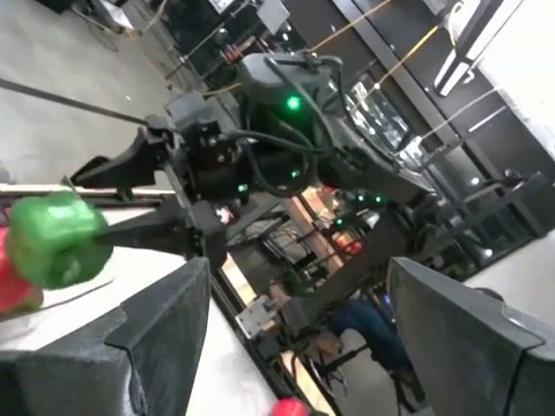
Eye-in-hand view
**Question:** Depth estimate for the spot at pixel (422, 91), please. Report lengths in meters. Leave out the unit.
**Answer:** 3.928

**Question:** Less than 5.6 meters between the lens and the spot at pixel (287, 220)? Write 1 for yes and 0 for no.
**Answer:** 1

